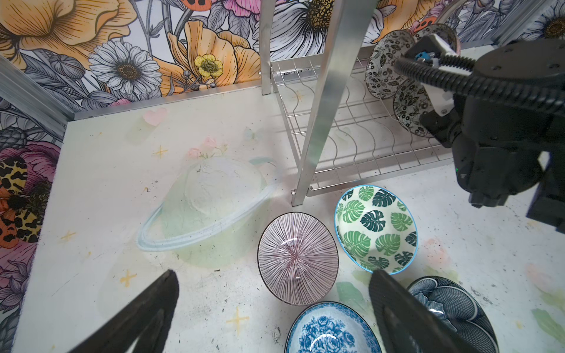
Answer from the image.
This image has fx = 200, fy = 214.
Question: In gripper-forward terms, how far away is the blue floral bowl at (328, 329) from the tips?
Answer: 9.4 centimetres.

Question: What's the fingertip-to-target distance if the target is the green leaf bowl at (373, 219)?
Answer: 30.5 centimetres.

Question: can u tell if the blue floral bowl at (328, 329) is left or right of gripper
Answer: Right.

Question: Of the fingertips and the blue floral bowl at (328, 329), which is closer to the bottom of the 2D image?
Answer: The blue floral bowl at (328, 329).

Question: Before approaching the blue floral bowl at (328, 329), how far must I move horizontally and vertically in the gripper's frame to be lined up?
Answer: Right: 7.7 centimetres / down: 22.5 centimetres.

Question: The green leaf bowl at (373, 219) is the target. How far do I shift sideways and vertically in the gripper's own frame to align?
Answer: Right: 17.5 centimetres / down: 13.9 centimetres.

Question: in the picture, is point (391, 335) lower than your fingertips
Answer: Yes.

